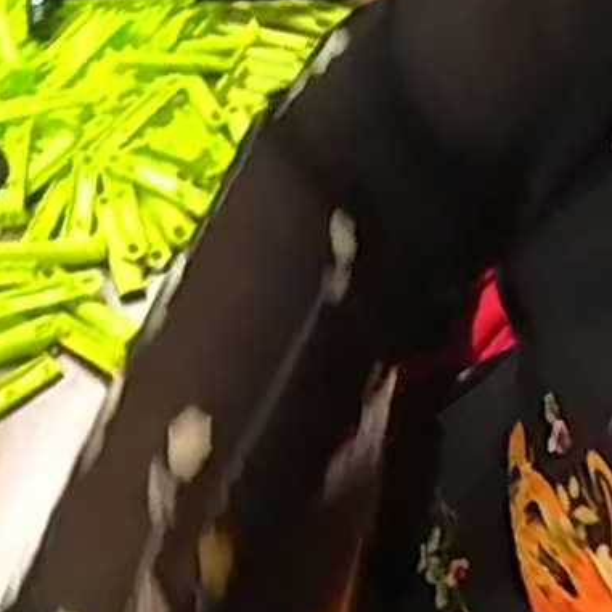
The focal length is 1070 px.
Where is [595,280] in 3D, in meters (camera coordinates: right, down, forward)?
(0.080, -0.007, 0.306)

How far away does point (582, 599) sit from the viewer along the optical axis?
0.375 meters

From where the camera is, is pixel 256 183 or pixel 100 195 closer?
pixel 256 183

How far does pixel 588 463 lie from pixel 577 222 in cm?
7.2

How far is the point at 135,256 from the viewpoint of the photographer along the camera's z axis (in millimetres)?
544

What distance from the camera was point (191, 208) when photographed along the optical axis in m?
0.557

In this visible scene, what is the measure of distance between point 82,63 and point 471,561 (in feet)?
1.212

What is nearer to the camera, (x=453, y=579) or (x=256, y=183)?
(x=256, y=183)

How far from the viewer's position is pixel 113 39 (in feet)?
2.121

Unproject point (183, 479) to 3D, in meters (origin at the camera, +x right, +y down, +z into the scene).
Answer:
(-0.038, 0.054, 0.329)

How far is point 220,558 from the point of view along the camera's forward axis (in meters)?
0.331

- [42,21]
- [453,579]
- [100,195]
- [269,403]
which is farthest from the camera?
[42,21]

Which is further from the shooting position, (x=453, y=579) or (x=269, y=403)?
(x=453, y=579)

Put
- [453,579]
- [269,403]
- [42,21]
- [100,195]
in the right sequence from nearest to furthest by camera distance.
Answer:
1. [269,403]
2. [453,579]
3. [100,195]
4. [42,21]

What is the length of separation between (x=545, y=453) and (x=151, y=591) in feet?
0.528

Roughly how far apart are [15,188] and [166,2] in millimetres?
177

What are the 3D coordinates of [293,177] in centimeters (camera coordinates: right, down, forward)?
(-0.5, -4.4, 36.8)

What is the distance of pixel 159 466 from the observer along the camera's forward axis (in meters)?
0.330

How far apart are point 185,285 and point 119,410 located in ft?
0.157

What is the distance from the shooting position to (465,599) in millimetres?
459

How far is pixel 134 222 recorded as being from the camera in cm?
56.0

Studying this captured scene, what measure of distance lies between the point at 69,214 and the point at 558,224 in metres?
0.317

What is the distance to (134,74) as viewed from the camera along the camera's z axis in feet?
2.079
